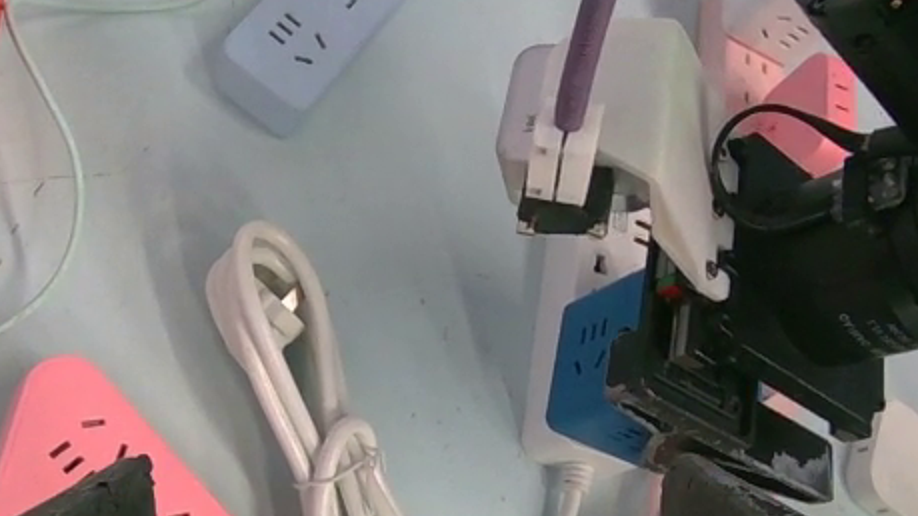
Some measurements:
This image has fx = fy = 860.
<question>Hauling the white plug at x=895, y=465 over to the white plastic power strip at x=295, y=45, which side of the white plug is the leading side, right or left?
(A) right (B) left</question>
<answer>(B) left</answer>
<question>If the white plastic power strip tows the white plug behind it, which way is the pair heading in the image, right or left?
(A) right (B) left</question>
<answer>(B) left</answer>
